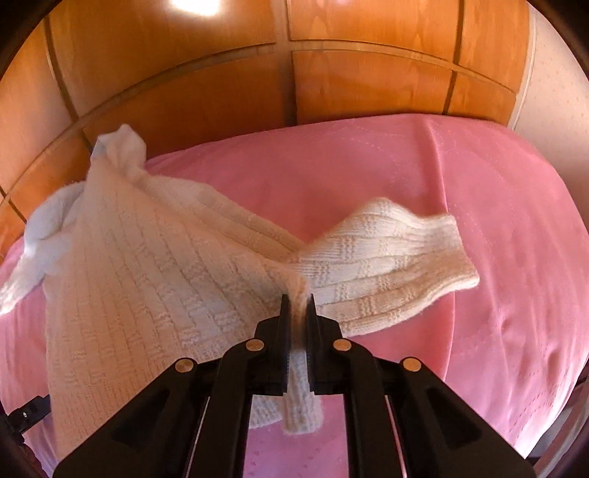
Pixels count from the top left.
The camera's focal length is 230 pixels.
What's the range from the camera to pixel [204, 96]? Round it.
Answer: About 30 cm from the camera.
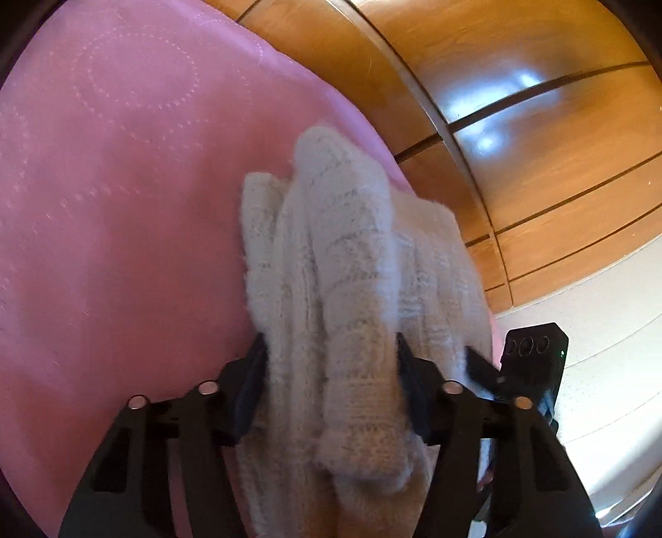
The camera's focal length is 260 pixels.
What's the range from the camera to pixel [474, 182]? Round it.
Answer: About 48 cm from the camera.
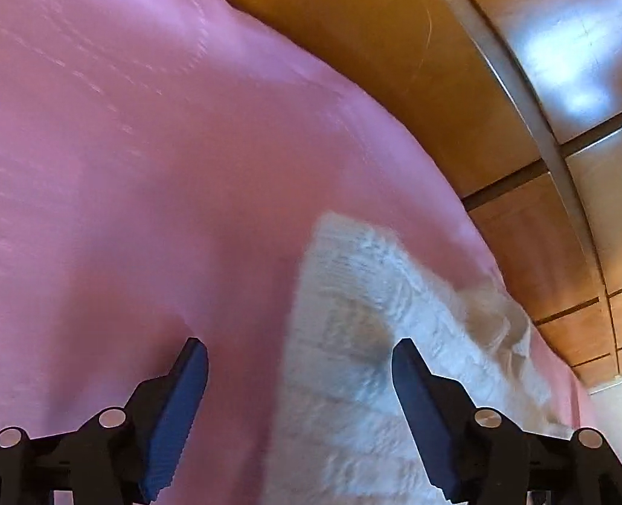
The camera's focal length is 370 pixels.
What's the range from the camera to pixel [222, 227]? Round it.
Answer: About 14 cm from the camera.
